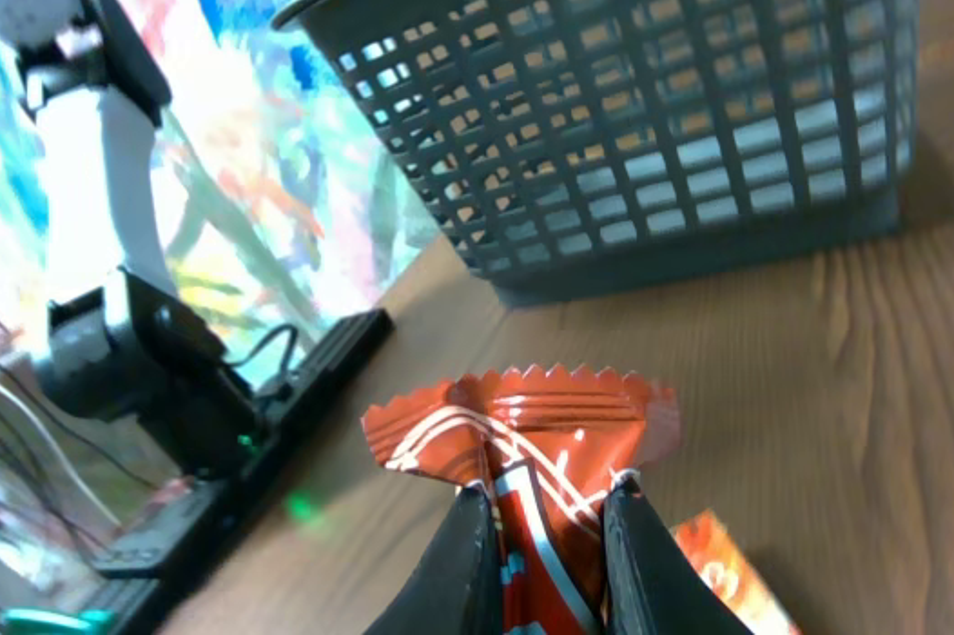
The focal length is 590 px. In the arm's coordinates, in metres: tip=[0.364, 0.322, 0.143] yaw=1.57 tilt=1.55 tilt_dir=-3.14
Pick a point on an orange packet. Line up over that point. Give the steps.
Orange packet: pixel (720, 565)
Spot straight below the gripper: (535, 521)
Error right in the image ≈ 0.027 m
Error up in the image ≈ 0.077 m (measured in the arm's xy plane; from this camera angle, the point appears below the landing spot)
Image right, in the arm's axes = (cos(yaw), sin(yaw)) = (cos(1.57), sin(1.57)) = (0.001, 1.000)
Image up, in the arm's axes = (-sin(yaw), cos(yaw)) = (-1.000, 0.001)
Move = error right × image right + error up × image up = 0.027 × (0.001, 1.000) + 0.077 × (-1.000, 0.001) = (-0.077, 0.027) m
Target = tip + move = (0.364, 0.322) + (-0.077, 0.027) = (0.287, 0.349) m
Length of the move = √((-0.077)² + 0.027²) = 0.082 m
Lined up before moving (within 0.02 m)? 0.082 ≥ 0.02, so no
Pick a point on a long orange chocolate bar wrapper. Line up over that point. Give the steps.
Long orange chocolate bar wrapper: pixel (532, 434)
Spot straight below the gripper: (535, 521)
Error right in the image ≈ 0.004 m
Error up in the image ≈ 0.006 m
Image right, in the arm's axes = (cos(yaw), sin(yaw)) = (cos(1.57), sin(1.57)) = (0.001, 1.000)
Image up, in the arm's axes = (-sin(yaw), cos(yaw)) = (-1.000, 0.001)
Move = error right × image right + error up × image up = 0.004 × (0.001, 1.000) + 0.006 × (-1.000, 0.001) = (-0.006, 0.004) m
Target = tip + move = (0.364, 0.322) + (-0.006, 0.004) = (0.358, 0.326) m
Length of the move = √((-0.006)² + 0.004²) = 0.007 m
Lined up before moving (within 0.02 m)? 0.007 < 0.02, so yes
